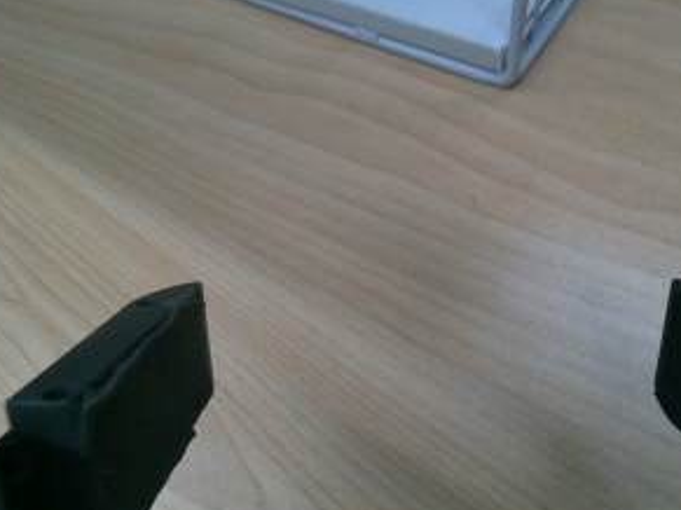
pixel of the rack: (x=455, y=17)
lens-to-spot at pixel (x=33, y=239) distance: 18.5 cm.
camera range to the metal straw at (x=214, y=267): Not in the image.
